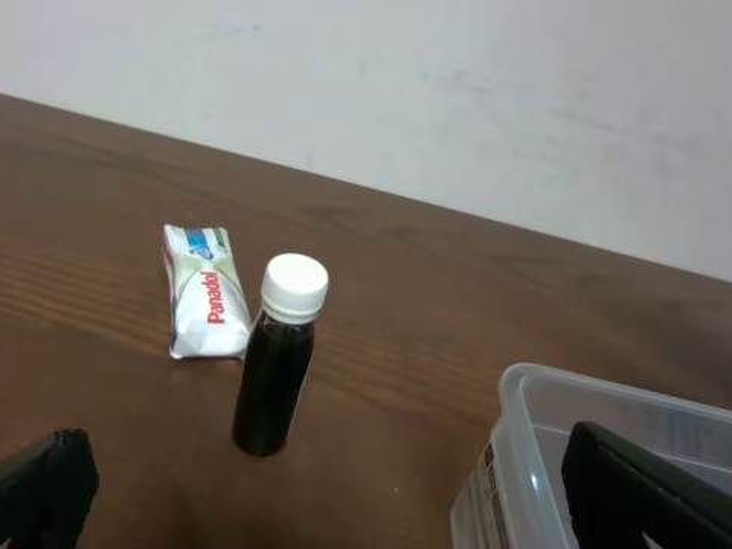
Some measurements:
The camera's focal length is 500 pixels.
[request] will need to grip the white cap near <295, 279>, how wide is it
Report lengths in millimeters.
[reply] 28
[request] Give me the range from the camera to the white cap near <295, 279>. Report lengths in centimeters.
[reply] 22.2
